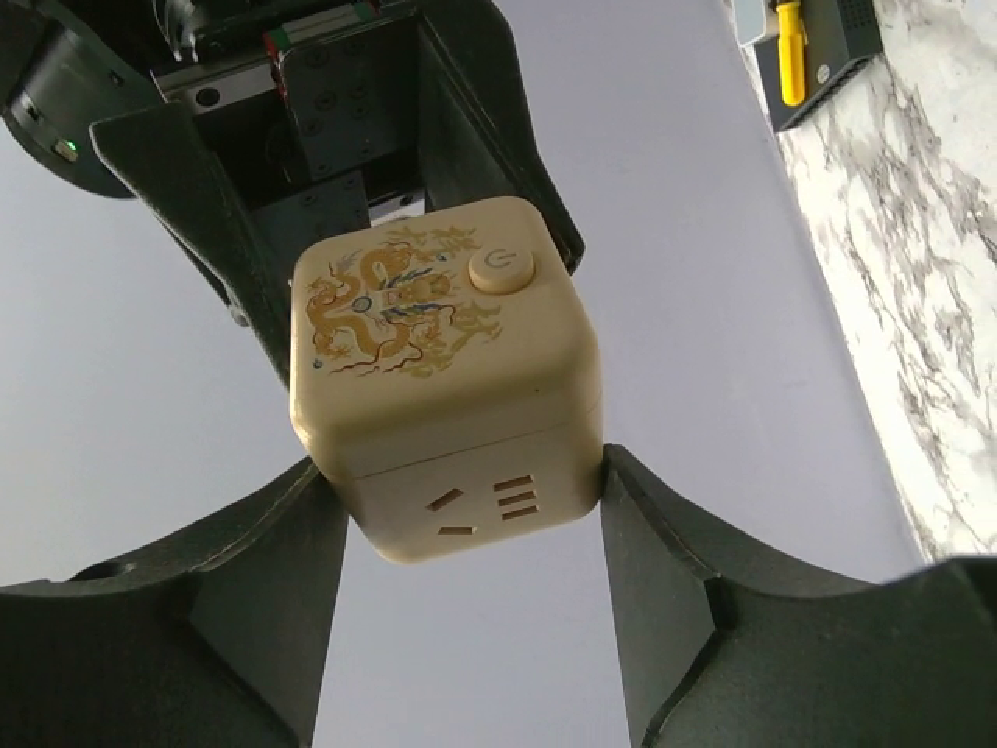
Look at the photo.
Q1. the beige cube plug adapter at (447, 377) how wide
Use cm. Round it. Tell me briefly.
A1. Just about 5 centimetres.

